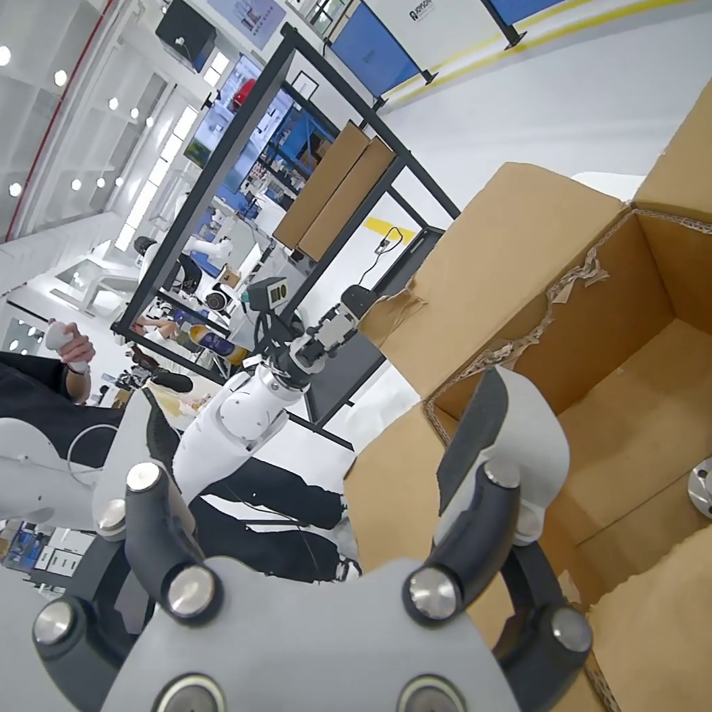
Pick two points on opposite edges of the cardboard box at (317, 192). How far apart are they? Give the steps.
Real span ≈ 31.4 cm
Opposite edges: (282, 243), (360, 130)
Span in pixels = √((360 − 282)² + (243 − 130)²) = 137 px
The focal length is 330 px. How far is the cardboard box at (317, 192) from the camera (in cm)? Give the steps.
Distance from the camera = focal length × real span / span in pixels = 330 × 31.4 / 137 = 75.6 cm
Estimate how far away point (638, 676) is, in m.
0.131
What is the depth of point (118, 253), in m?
4.397
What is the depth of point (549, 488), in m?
0.075
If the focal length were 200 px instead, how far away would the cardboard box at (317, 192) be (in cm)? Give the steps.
Distance from the camera = focal length × real span / span in pixels = 200 × 31.4 / 137 = 45.8 cm
